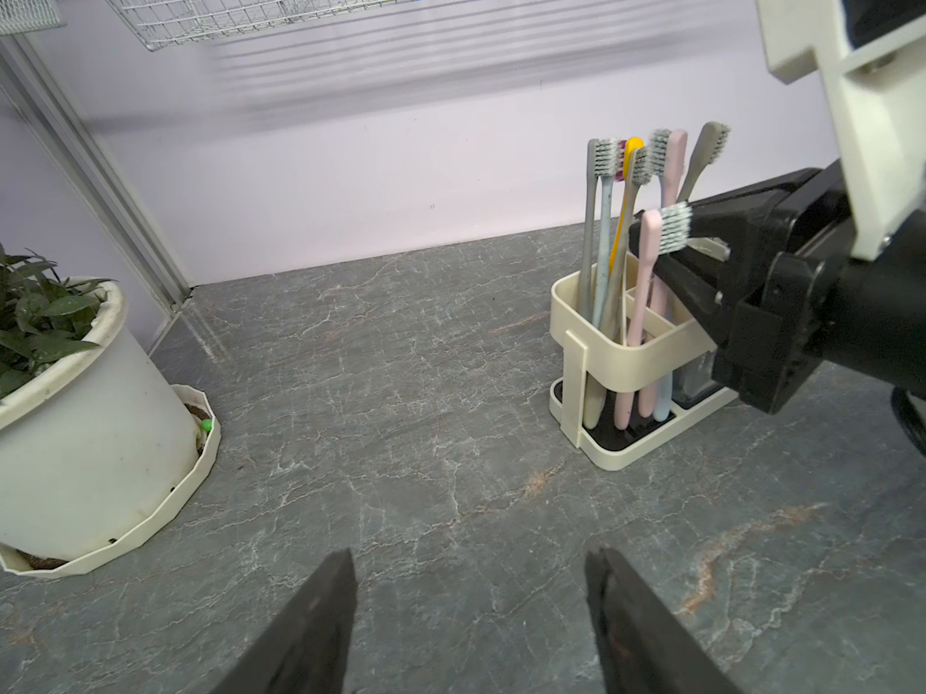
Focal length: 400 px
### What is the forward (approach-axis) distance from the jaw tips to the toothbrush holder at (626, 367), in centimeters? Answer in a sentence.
Counting only the direction the gripper points, the toothbrush holder at (626, 367) is ahead of the jaw tips by 14.3 cm.

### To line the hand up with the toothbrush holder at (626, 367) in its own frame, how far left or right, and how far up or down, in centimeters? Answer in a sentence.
Aligning the claw with the toothbrush holder at (626, 367) in the tool frame takes 9.6 cm right and 2.7 cm down.

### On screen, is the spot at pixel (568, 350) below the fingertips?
No.

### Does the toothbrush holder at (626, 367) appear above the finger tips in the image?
Yes.

